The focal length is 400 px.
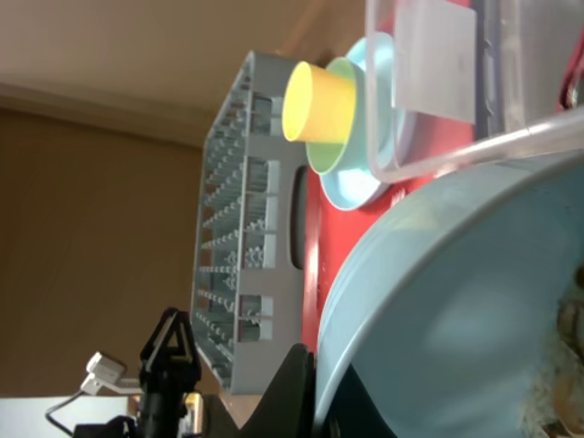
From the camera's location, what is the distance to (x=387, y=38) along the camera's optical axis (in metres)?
0.235

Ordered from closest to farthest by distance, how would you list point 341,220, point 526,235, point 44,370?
point 526,235, point 341,220, point 44,370

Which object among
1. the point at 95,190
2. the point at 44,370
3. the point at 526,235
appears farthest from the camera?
the point at 95,190

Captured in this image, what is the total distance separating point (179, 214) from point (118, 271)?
8.42 inches

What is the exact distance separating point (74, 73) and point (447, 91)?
96.5 centimetres

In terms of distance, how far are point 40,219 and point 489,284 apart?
110.5 centimetres

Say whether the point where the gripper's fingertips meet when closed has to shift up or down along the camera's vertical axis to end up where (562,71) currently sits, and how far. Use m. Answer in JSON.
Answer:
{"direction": "up", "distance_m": 0.122}

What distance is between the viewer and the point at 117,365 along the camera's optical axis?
0.514 metres

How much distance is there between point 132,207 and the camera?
108.0cm

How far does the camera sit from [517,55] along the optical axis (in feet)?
0.822

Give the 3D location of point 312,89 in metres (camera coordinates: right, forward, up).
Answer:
(0.019, 0.352, 0.116)

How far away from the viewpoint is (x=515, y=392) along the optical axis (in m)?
0.124

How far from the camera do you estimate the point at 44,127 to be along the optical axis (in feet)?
3.403

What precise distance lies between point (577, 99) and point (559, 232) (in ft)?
0.328

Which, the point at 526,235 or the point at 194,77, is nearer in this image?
the point at 526,235

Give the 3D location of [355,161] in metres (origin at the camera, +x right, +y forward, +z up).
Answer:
(0.064, 0.391, 0.058)

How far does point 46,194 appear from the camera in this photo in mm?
1010

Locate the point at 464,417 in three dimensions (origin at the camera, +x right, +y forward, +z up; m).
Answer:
(0.056, 0.124, -0.064)

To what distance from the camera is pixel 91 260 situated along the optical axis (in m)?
1.019

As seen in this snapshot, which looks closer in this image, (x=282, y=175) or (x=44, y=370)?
(x=282, y=175)

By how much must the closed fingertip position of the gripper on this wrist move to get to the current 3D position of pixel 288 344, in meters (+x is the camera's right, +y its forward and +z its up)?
(-0.009, 0.434, -0.134)

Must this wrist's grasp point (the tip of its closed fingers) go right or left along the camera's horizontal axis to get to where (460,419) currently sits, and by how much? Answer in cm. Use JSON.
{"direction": "right", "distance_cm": 4.9}

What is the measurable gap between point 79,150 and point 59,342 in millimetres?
481

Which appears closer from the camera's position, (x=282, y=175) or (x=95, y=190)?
(x=282, y=175)

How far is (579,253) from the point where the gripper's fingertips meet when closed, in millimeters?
86

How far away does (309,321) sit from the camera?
0.518 meters

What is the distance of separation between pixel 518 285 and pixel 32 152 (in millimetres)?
1162
